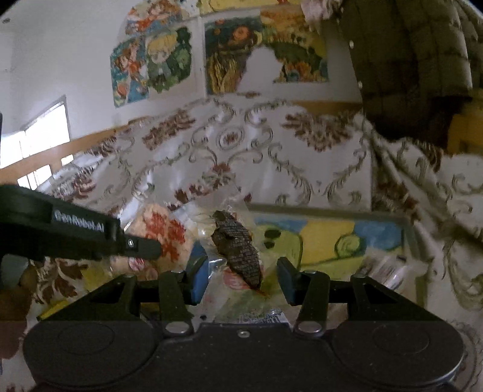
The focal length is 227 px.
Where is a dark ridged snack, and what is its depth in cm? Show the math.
Position in the image: (238, 250)
Edge pixels: (222, 256), (252, 243)
Apparent size = √((252 - 222)² + (256 - 243)²) = 33 px
Real size ≈ 2.2 cm
Distance from the camera = focal length × real size / apparent size = 227 × 2.2 / 33 = 15.1 cm
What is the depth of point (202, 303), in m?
0.229
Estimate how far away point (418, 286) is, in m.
0.161
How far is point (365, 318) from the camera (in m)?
0.055
